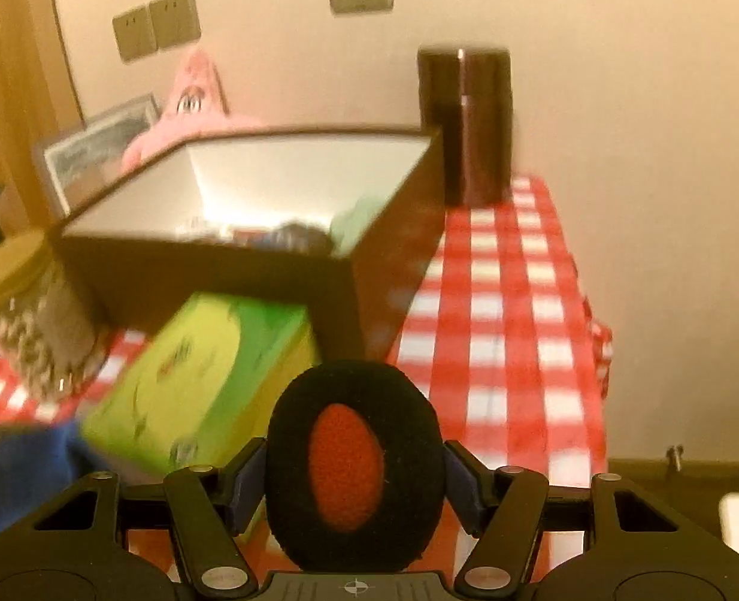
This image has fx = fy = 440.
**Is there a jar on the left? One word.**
Yes

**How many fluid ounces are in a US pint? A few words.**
16 fluid ounces

**Give me the range from the camera to the blue towel at (15, 472).**
Roughly 24.1 centimetres

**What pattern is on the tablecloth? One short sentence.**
It has a red and white checked pattern.

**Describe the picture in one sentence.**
A gripper holds a black, ring-shaped padded object with a red center over a table with an open box, a green and yellow box, a jar, a dark canister and a pink plush toy.

